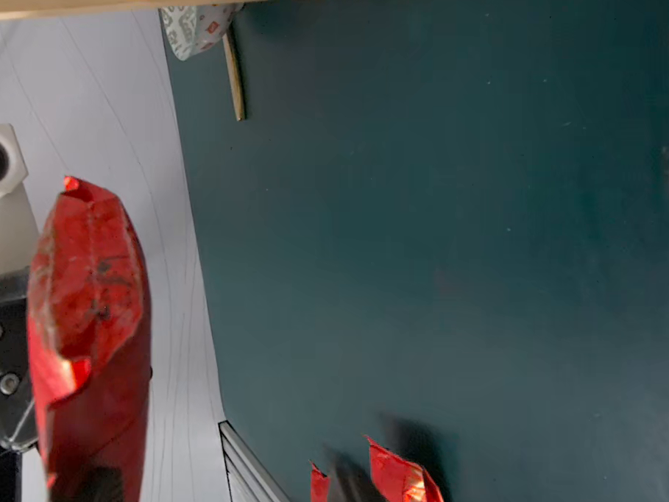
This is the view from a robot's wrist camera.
Prompt: In this picture, how far from the camera is the surface at [73, 0]?
A) 36cm
B) 104cm
C) 22cm
D) 62cm
Response: C

Prompt: Please compute the straight-line distance between the surface at [296, 463] and the surface at [561, 422].
A) 55cm
B) 29cm
Response: B

Prompt: Checking: how far is the surface at [132, 434] from the surface at [565, 421]?
A) 4cm
B) 7cm
C) 11cm
D) 19cm
Response: D

Prompt: What is the distance between the camera and the surface at [561, 422]?
A) 16cm
B) 11cm
C) 23cm
Response: C

Prompt: What's the camera depth reading for the surface at [296, 463]?
A) 46cm
B) 65cm
Response: A

Prompt: Depth to the surface at [332, 344], please.
A) 23cm
B) 37cm
C) 58cm
Response: B

